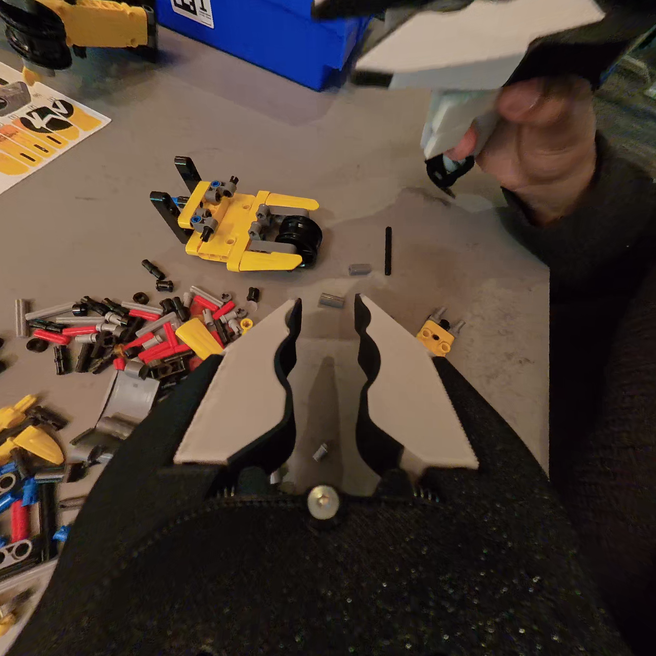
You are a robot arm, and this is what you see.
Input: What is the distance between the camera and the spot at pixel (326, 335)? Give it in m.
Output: About 0.187 m.
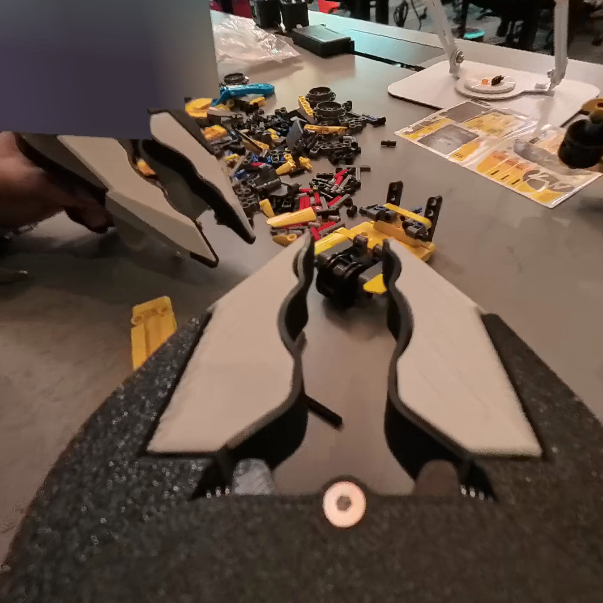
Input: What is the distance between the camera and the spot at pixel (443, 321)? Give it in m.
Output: About 0.088 m.
